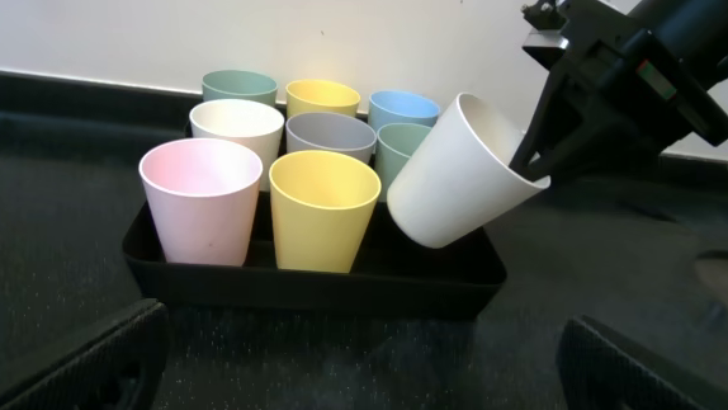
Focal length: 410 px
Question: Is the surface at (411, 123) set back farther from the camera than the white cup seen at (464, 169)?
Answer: yep

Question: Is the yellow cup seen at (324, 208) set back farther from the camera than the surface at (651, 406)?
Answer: yep

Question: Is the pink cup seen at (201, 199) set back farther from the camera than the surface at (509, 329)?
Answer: nope

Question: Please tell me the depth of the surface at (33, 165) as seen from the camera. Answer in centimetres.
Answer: 37.0 cm

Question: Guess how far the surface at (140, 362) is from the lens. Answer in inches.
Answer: 3.6 in

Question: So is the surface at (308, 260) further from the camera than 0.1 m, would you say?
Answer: yep

